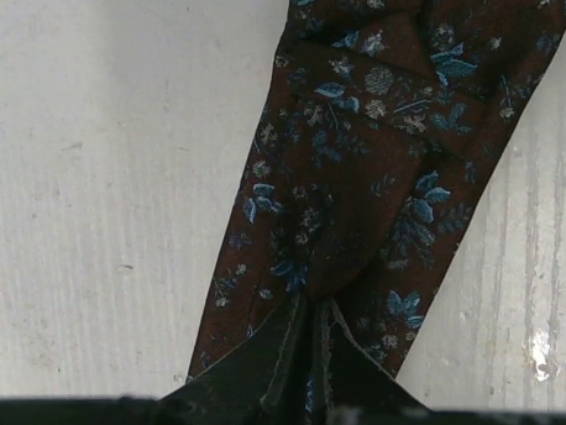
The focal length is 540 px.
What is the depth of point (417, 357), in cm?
15.8
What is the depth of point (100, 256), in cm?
16.3
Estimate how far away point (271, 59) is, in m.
0.147
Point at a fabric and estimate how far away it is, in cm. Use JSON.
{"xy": [425, 29], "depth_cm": 13.4}
